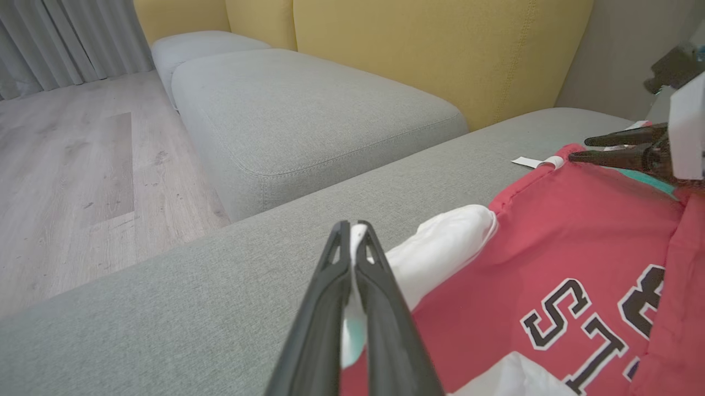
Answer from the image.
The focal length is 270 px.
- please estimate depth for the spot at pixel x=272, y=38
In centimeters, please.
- 147.4cm.
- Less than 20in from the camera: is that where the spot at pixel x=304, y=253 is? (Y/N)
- Y.
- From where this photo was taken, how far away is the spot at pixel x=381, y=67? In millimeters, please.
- 880mm.
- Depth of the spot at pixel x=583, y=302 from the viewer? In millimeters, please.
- 185mm.
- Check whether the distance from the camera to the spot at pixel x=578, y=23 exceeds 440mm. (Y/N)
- Y.
